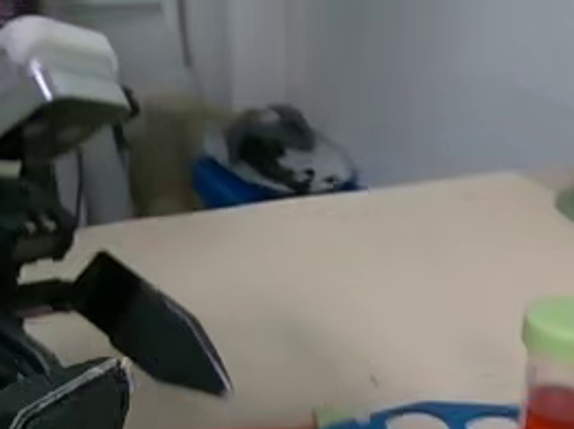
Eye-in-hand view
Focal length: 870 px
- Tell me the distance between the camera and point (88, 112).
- 29.4 centimeters.
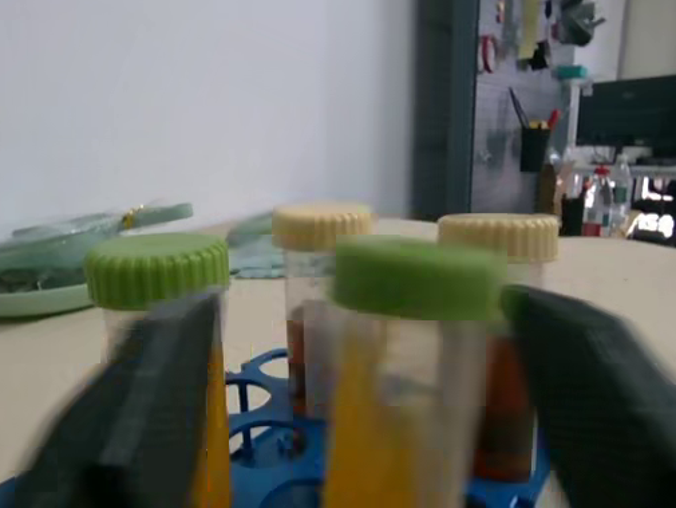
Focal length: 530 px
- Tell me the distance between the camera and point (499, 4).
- 129.3 centimeters.
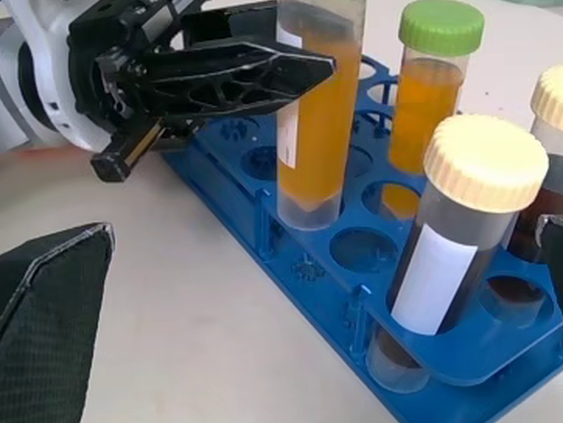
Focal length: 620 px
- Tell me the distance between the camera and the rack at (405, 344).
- 21.9 centimeters.
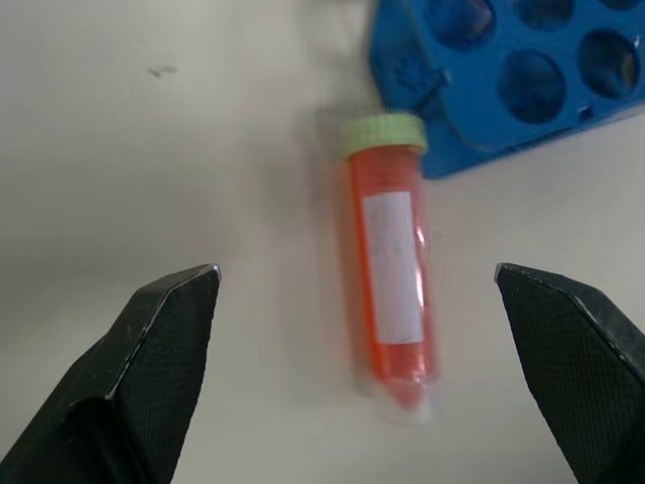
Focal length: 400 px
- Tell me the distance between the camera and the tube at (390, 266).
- 15.0 centimeters.
